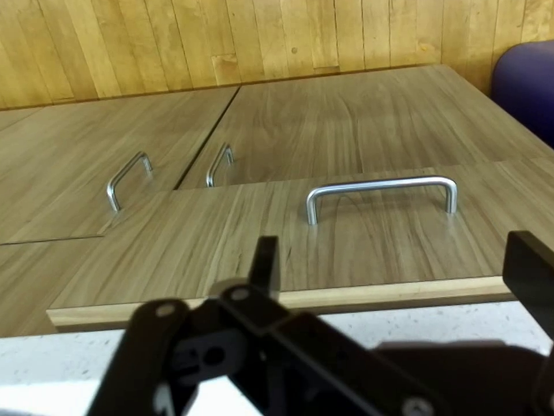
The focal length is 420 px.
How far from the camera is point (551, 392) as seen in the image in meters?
0.069

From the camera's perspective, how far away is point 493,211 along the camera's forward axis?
0.300 m

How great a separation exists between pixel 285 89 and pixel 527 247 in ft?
2.470

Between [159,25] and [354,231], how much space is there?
2.762ft

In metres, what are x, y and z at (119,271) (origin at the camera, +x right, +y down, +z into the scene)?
(-0.104, 0.042, 0.292)

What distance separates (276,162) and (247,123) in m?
0.180

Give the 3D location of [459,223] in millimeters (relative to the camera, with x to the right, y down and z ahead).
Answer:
(130, 11, 293)

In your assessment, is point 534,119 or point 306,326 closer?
point 306,326

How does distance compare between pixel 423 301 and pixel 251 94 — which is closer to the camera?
pixel 423 301

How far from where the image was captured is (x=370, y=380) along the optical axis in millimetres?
75

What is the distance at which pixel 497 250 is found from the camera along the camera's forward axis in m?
0.260

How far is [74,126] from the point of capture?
790 millimetres

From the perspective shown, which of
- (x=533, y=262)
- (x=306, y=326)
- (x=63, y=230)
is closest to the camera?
(x=306, y=326)

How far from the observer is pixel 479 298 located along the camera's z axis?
239 millimetres

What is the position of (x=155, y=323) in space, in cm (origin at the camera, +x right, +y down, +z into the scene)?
(-2.9, 2.8, 10.6)

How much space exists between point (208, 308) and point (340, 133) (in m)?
0.509

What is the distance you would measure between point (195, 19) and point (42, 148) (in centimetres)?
45.1

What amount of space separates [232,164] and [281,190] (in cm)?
19.0

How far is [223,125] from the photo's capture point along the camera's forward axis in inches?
27.14

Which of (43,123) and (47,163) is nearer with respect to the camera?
(47,163)

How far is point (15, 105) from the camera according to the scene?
1082 mm

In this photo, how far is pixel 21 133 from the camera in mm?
795

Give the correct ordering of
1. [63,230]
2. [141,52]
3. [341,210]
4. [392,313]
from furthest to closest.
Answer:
1. [141,52]
2. [63,230]
3. [341,210]
4. [392,313]
